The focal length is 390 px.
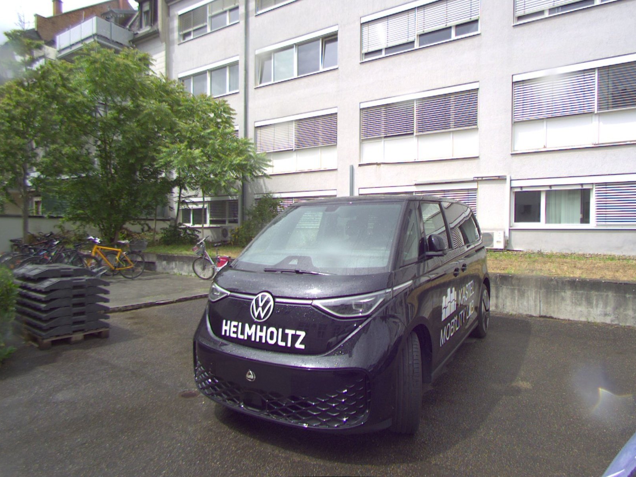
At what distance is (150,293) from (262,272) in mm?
6182

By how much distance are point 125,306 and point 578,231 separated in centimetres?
1147

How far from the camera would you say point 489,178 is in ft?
39.6

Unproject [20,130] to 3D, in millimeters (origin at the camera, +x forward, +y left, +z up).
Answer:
(11805, 8605, 3007)

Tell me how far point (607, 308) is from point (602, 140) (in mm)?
6655

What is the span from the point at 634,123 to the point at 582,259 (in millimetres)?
4276

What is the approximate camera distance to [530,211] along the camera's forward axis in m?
11.6

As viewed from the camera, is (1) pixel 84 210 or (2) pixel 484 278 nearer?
(2) pixel 484 278

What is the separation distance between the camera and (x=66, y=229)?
16863mm

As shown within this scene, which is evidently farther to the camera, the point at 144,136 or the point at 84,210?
the point at 84,210

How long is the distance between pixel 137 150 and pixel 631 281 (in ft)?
45.1

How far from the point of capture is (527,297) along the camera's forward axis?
6.70 metres

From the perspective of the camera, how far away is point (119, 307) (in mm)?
7397

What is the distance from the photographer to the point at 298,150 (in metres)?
16.3

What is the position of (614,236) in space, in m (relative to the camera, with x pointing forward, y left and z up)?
(10.31, -8.02, 0.05)

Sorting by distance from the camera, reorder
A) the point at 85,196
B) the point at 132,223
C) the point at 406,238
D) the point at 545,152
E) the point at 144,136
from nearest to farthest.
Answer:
the point at 406,238, the point at 545,152, the point at 144,136, the point at 85,196, the point at 132,223

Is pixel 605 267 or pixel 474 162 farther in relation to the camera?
pixel 474 162

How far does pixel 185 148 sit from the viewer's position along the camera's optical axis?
12.3 metres

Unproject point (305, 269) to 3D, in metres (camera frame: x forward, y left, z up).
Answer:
(3.18, 0.09, -0.24)

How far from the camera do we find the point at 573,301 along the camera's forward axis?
632 cm

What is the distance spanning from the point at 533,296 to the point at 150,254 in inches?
424

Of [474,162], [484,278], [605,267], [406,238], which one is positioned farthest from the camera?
[474,162]

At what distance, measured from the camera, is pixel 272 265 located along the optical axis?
337 cm
